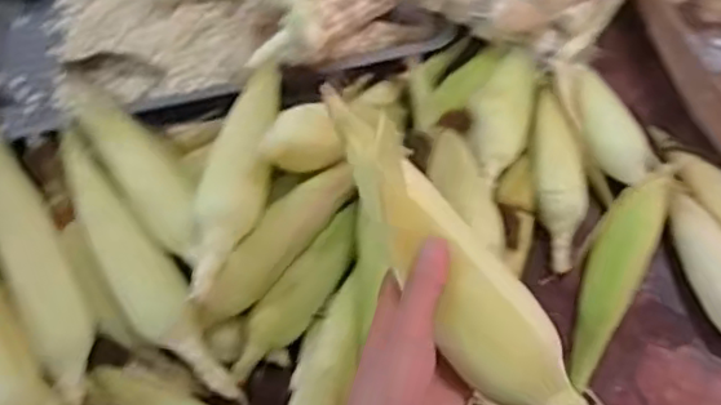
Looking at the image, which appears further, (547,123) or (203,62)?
(203,62)

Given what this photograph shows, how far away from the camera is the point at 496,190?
77.2cm

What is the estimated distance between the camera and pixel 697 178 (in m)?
0.756

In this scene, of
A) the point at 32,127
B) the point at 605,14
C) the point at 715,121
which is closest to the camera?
the point at 715,121

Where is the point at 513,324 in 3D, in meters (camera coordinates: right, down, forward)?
(0.085, 0.066, 0.411)

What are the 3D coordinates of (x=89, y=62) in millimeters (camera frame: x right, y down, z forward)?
(-272, -146, 831)

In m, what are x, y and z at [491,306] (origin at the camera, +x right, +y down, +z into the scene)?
(0.073, 0.057, 0.413)

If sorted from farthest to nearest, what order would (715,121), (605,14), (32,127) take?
1. (32,127)
2. (605,14)
3. (715,121)

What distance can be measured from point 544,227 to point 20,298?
0.484 meters

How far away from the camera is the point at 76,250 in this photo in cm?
75.0

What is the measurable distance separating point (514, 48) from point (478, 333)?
527 millimetres

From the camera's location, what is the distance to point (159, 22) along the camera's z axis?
3.230 feet

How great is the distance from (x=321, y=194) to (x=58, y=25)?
50.7 cm

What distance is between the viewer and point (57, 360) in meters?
0.706

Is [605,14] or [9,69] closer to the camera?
[605,14]

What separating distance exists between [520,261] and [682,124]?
29.8cm

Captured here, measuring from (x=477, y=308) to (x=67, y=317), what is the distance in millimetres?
444

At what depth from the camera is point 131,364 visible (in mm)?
760

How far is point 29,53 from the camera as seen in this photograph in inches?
40.17

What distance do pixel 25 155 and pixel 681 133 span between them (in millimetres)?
700

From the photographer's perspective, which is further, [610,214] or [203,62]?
[203,62]

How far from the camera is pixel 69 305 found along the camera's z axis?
728 millimetres

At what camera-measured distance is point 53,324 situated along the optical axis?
0.714 m
